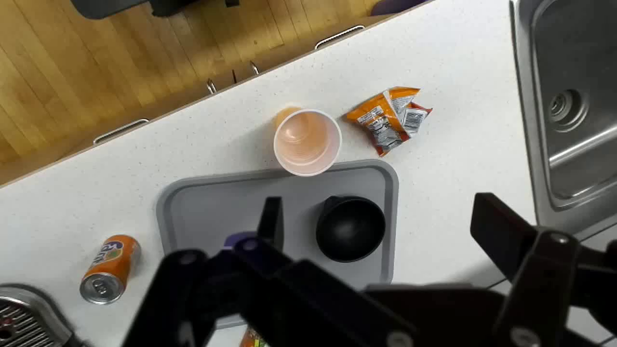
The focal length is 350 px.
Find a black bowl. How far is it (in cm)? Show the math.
Pixel: (351, 229)
Endpoints: (316, 226), (384, 232)
Size in the image = √((384 − 316)² + (232 − 226)²) = 68 px
Actual size ≈ 12.3 cm
Distance = focal length × actual size ÷ size in the image = 350 × 12.3 ÷ 68 = 63.3 cm
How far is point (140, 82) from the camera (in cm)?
128.6
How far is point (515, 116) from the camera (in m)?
0.66
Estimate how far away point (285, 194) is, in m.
0.61
